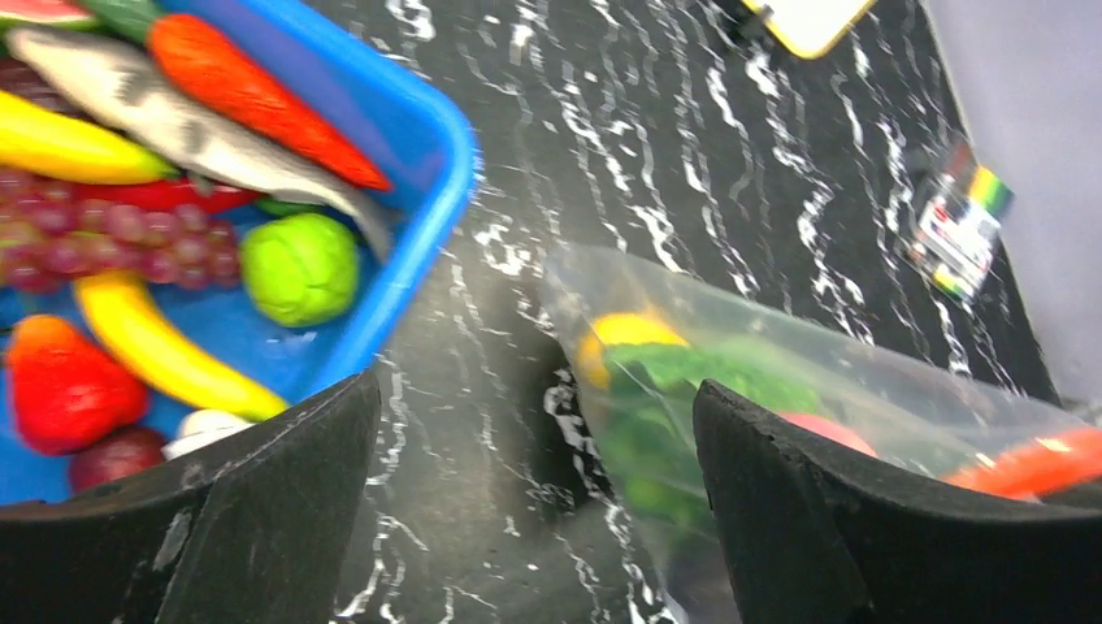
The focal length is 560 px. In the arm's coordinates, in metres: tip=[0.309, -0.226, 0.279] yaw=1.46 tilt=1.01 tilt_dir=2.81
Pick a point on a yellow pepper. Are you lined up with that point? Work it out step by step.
Yellow pepper: pixel (55, 146)
Spot straight below the gripper: (418, 377)
Offset right in the picture ≈ -0.194 m
Offset up in the picture ≈ 0.117 m
Picture right, in the arm's axes = (cos(yaw), sin(yaw)) = (cos(1.46), sin(1.46)) = (0.111, 0.994)
Picture up, in the arm's axes = (-sin(yaw), cos(yaw)) = (-0.994, 0.111)
Move = offset right · picture right + offset up · picture up = -0.194 · (0.111, 0.994) + 0.117 · (-0.994, 0.111) = (-0.138, -0.180) m
Target = tip + move = (0.309, -0.226) + (-0.138, -0.180) = (0.171, -0.406) m
Distance to move = √((-0.138)² + (-0.180)²) = 0.227 m
Lined up (within 0.02 m)? 0.227 ≥ 0.02, so no
